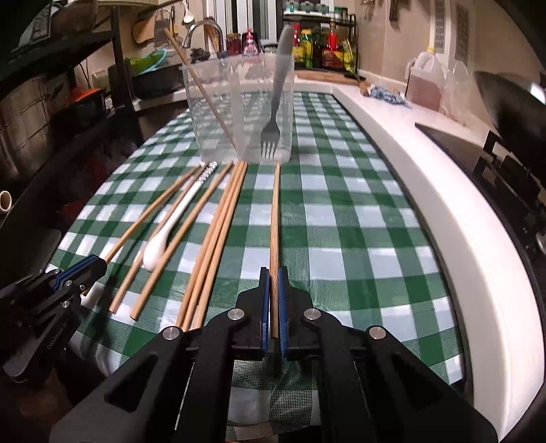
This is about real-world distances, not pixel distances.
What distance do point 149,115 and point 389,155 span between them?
88.6 centimetres

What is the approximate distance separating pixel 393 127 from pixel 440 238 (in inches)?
8.48

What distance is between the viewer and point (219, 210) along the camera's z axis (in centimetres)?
21.9

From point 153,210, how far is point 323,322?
23.2 centimetres

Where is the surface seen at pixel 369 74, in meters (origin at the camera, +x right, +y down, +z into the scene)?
(0.437, -0.676, 0.700)

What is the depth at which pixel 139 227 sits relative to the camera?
209 mm

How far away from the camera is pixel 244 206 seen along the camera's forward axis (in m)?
0.23

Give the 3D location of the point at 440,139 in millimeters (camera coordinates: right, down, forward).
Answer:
(294, -148, 259)

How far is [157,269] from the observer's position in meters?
0.16

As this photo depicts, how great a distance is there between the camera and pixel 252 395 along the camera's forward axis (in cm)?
10.1

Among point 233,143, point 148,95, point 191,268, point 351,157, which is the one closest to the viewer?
point 191,268

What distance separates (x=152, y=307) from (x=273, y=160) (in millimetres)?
238

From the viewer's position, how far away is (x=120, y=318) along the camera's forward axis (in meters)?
0.13

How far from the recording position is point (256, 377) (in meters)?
0.11

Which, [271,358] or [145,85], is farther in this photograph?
[145,85]

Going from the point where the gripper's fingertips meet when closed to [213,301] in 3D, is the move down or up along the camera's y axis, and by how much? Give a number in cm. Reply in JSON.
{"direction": "down", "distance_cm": 2.5}

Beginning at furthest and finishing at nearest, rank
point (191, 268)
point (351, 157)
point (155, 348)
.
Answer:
point (351, 157), point (191, 268), point (155, 348)

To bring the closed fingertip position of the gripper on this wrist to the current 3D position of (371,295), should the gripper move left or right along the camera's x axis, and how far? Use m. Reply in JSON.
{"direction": "right", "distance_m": 0.079}

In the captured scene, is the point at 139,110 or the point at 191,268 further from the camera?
the point at 139,110

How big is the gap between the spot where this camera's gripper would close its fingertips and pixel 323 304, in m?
0.05

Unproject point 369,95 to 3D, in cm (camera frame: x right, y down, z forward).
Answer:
(26.8, -35.5, 46.2)

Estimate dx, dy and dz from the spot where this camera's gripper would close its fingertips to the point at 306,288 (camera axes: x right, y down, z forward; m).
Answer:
(0.026, 0.015, 0.029)

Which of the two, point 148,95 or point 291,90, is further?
point 148,95

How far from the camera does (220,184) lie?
25.7 centimetres

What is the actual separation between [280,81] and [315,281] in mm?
222

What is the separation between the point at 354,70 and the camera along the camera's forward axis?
0.82 metres

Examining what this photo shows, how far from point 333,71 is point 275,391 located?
46.94 inches
